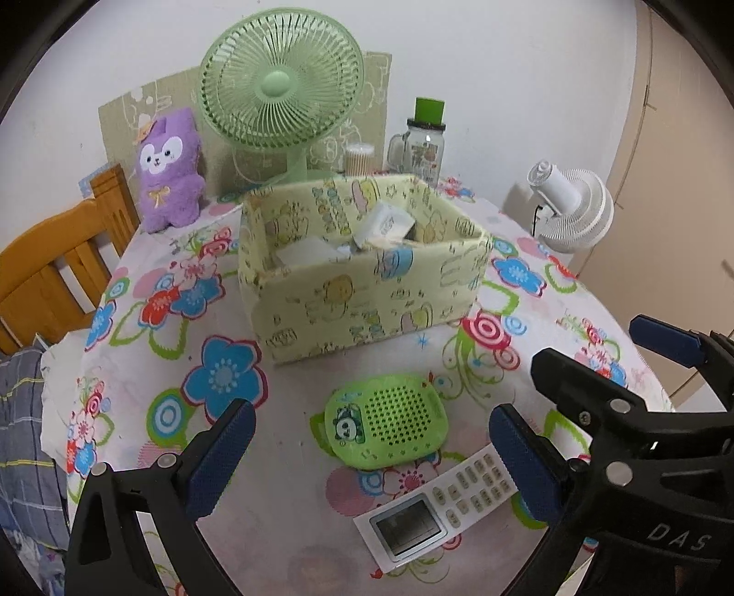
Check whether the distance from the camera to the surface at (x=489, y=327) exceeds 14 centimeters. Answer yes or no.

Yes.

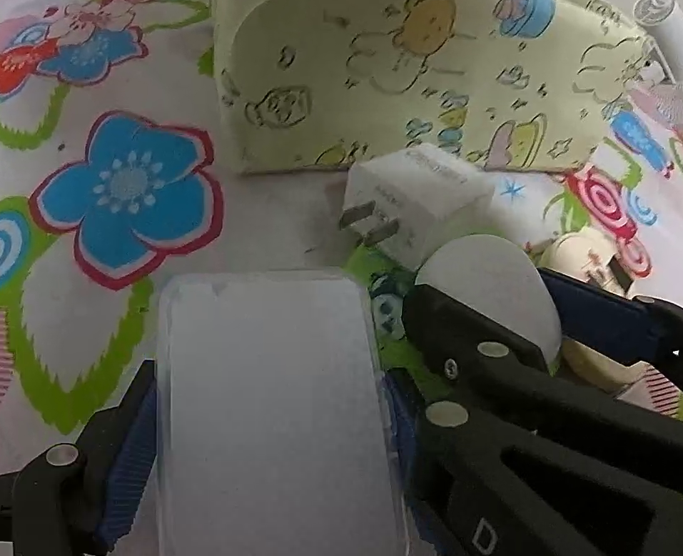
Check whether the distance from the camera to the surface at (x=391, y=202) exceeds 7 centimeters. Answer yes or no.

Yes.

